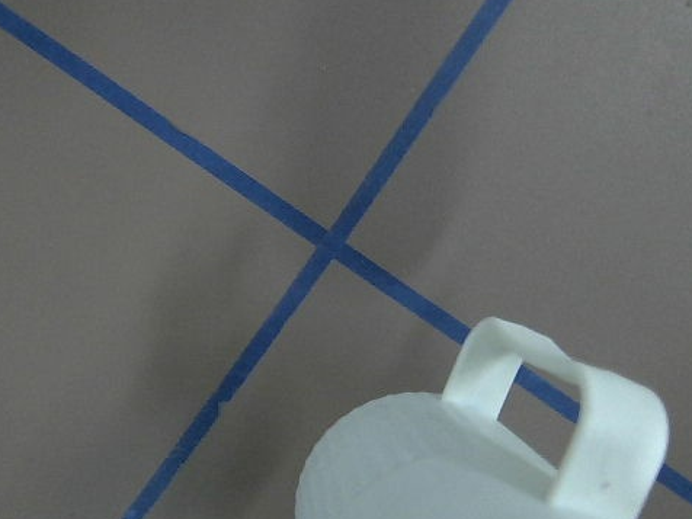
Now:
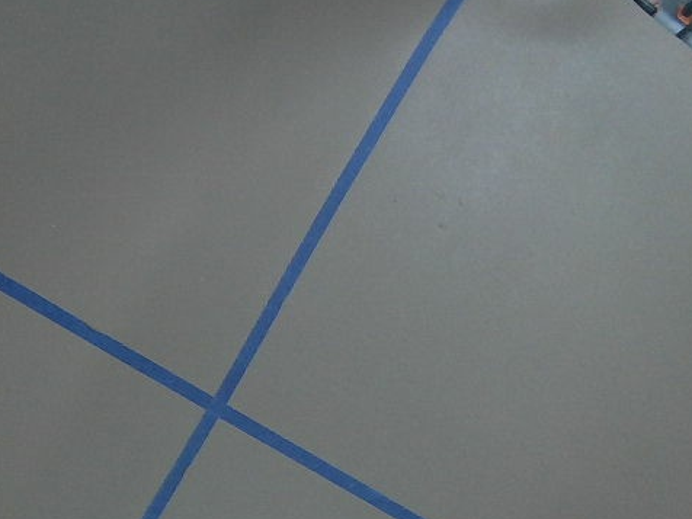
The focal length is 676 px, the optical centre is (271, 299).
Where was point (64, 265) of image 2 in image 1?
[141, 36]
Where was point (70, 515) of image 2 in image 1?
[141, 362]
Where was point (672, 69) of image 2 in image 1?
out of view
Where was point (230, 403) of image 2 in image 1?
[350, 241]
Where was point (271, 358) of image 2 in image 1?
[411, 184]
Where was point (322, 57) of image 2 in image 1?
out of view
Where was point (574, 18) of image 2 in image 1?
out of view
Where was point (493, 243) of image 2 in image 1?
out of view
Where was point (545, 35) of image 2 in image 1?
out of view
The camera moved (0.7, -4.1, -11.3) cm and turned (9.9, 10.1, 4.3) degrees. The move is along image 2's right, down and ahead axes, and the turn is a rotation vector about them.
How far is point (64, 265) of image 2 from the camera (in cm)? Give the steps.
In image 1: (141, 36)
Lens distortion: small
With the camera's turn undone = (141, 36) rotated by (-9.9, -10.1, -4.3) degrees = (6, 168)
Disparity in y = 168 − 265 = -97 px
Pixels from centre = 168 − 299 = -131 px
Depth = (focal length × move down − pixels from centre × move ahead) ÷ disparity = (676 × (-4.1) − (-131) × (-11.3)) ÷ (-97) = (-2771.6 − 1480.3) ÷ (-97) = -4251.9 ÷ (-97) = 43.8 cm
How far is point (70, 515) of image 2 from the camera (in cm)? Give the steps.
In image 1: (141, 362)
Lens distortion: small
With the camera's turn undone = (141, 362) rotated by (-9.9, -10.1, -4.3) degrees = (15, 505)
Disparity in x = 15 − 70 = -55 px
Pixels from centre = 15 − 271 = -256 px
Depth = (focal length × move right − pixels from centre × move ahead) ÷ disparity = (676 × 0.7 − (-256) × (-11.3)) ÷ (-55) = (473.2 − 2892.8) ÷ (-55) = -2419.6 ÷ (-55) = 44.0 cm
